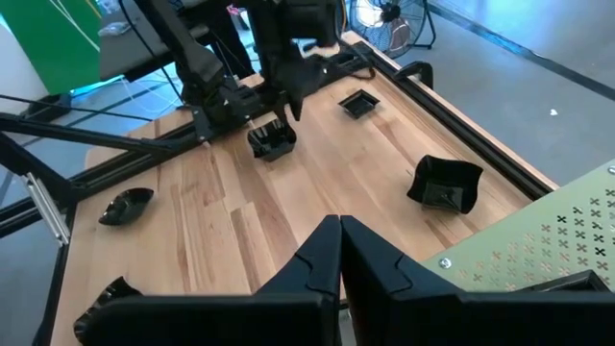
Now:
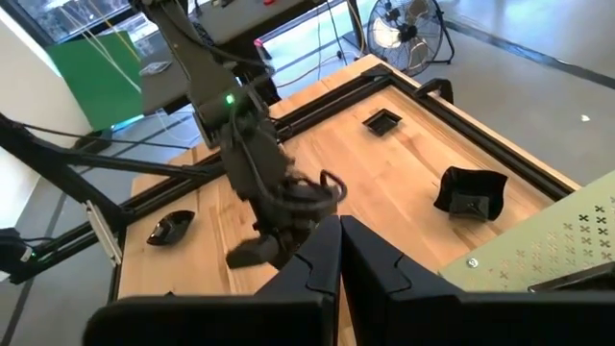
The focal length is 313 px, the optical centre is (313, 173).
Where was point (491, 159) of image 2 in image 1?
[467, 148]
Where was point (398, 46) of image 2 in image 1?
[380, 26]
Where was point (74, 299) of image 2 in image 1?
[26, 275]
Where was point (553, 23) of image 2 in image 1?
[532, 15]
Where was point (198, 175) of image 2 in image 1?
[159, 150]
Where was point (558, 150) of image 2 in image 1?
[527, 142]
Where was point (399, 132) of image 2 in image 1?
[376, 115]
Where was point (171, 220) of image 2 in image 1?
[127, 198]
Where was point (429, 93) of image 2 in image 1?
[408, 77]
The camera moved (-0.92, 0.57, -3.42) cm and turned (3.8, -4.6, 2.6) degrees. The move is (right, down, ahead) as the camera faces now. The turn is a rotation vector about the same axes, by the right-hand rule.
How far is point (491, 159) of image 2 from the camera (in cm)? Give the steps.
Match in image 1: (467, 148)
Lens distortion: small
Corrected for the turn = (467, 148) rotated by (-3.8, 4.6, -2.6) degrees = (498, 160)
Shift in x = 498 - 491 = 7 px, too small to triangulate
Estimated depth: about 52.3 cm
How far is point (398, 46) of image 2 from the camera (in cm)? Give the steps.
Match in image 1: (380, 26)
Lens distortion: small
Corrected for the turn = (380, 26) rotated by (-3.8, 4.6, -2.6) degrees = (398, 45)
Shift in y = 45 - 46 = -1 px, too small to triangulate
Estimated depth: about 202.6 cm
